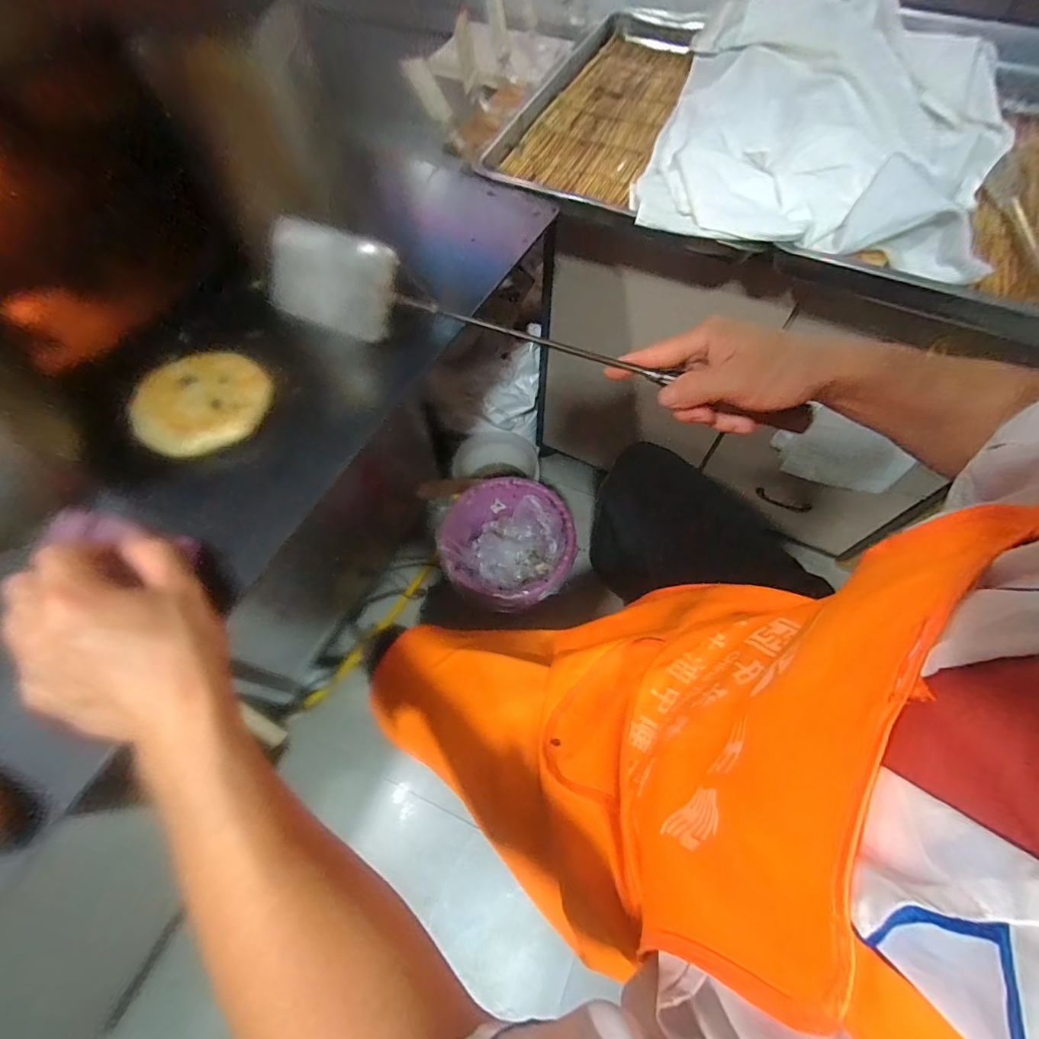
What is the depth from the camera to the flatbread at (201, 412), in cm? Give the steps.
Edge pixels: (129, 429), (275, 380)
Physical size parallel to the image plane ≈ 12.7 cm
Size in pixels = √((275 − 129)² + (429 − 380)²) = 154 px
Focal length ≈ 470 px
Depth = focal length × physical size / size in pixels = 470 × 12.7 / 154 = 38.8 cm
